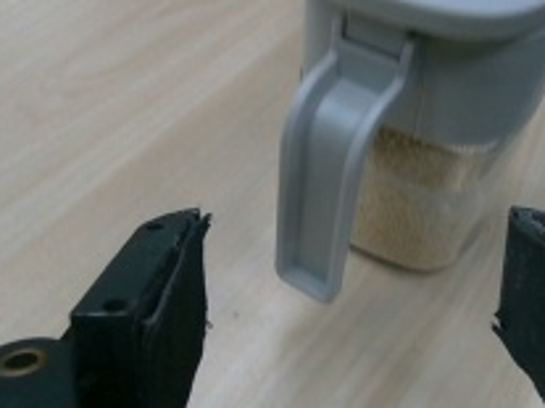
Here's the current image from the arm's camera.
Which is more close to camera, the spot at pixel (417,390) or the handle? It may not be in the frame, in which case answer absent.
The handle

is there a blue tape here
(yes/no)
No

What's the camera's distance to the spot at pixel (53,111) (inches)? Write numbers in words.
Eleven inches

